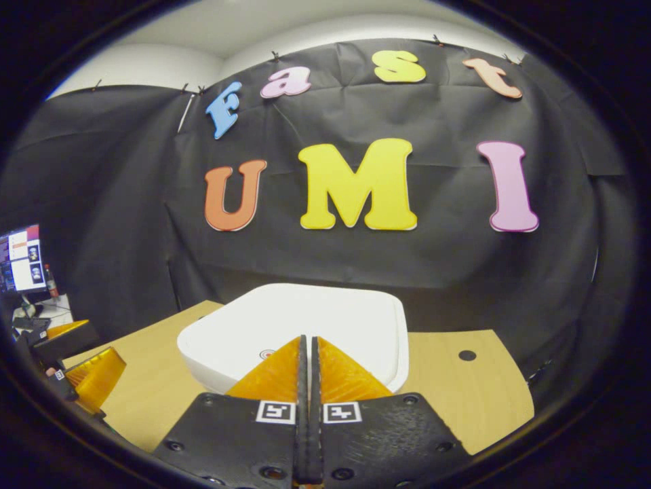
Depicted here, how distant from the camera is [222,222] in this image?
0.774 meters

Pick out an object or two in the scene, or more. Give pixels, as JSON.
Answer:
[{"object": "monitor", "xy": [19, 257]}]

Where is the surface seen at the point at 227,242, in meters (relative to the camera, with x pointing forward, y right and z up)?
(0.775, -0.380, 0.010)

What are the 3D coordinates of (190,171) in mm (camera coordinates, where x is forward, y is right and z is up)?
(820, -635, 403)

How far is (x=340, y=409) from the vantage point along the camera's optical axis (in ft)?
0.187

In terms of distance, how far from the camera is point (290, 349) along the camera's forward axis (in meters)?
0.120

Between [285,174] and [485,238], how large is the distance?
660mm

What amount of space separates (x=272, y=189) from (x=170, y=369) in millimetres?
712

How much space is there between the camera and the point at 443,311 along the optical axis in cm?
54.2

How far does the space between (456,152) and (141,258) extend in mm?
1340

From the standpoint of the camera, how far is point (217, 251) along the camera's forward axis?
2.602 ft

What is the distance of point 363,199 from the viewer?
1.987ft

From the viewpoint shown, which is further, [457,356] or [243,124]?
[243,124]

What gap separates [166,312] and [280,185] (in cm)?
93.8

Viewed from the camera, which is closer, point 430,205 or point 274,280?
point 430,205

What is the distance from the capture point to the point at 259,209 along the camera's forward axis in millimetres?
723

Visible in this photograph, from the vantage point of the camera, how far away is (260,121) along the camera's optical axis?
0.708 m

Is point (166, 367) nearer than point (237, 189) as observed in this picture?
Yes
